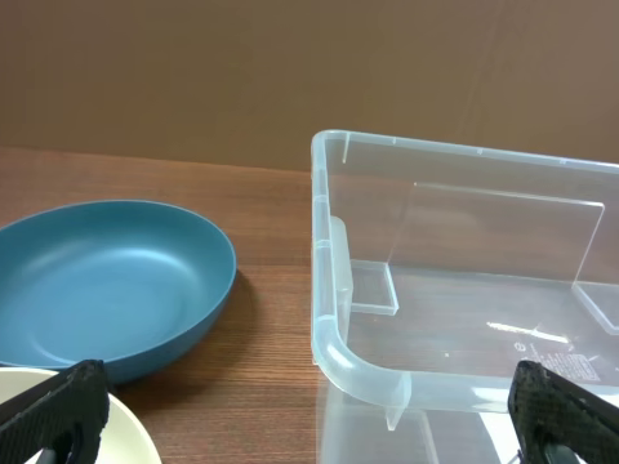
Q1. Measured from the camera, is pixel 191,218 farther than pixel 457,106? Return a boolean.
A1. false

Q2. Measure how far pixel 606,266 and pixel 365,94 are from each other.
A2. 34.7 cm

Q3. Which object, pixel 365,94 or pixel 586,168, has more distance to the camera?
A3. pixel 365,94

